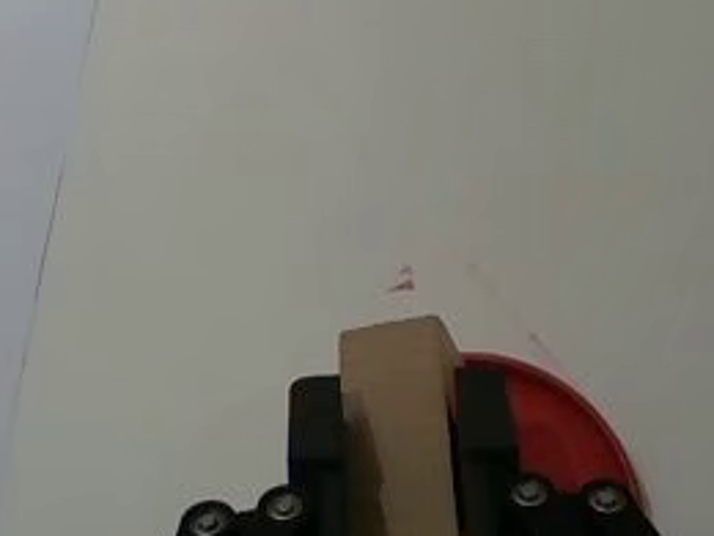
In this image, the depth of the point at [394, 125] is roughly 9.5 in.
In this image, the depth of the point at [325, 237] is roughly 9.2 in.
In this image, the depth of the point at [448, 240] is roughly 8.9 in.
